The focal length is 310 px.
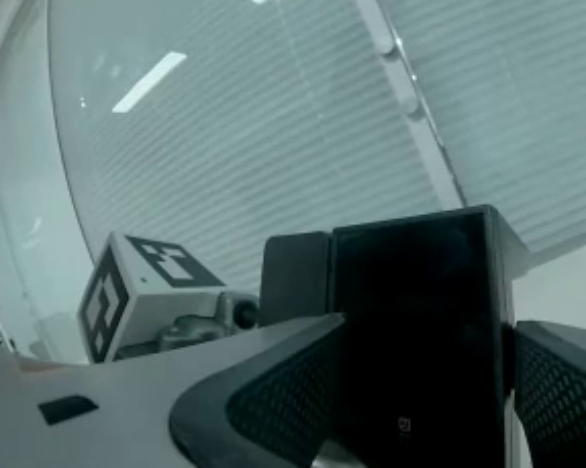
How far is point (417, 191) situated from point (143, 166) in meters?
0.675

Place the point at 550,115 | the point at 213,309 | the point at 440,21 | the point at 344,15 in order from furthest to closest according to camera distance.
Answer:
1. the point at 344,15
2. the point at 440,21
3. the point at 550,115
4. the point at 213,309

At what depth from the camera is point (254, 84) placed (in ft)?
1.917

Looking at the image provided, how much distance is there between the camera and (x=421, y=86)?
426 mm

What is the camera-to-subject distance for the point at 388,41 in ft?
1.369

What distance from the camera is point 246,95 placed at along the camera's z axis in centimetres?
59.9

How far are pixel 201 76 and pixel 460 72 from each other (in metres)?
0.534

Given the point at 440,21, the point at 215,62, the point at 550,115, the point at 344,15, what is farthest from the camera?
the point at 215,62

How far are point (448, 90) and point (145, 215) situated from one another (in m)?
0.783

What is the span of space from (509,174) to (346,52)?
1.156ft

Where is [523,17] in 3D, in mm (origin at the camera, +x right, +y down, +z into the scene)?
(331, -335, 305)

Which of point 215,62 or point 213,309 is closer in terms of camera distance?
point 213,309

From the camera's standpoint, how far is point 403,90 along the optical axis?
43.5 centimetres

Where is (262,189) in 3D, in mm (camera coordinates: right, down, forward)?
(-62, -86, 637)

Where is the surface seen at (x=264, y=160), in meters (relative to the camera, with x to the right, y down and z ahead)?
(-0.059, -0.139, 0.617)

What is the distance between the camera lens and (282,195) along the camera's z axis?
0.617 m

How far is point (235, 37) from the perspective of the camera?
58.0 centimetres

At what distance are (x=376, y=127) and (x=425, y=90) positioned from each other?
104 millimetres

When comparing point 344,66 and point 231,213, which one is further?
point 231,213

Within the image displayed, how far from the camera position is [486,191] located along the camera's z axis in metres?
0.423

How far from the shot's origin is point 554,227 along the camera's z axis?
382 millimetres

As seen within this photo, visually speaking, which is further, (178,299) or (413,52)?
(413,52)

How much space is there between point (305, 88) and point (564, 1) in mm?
481
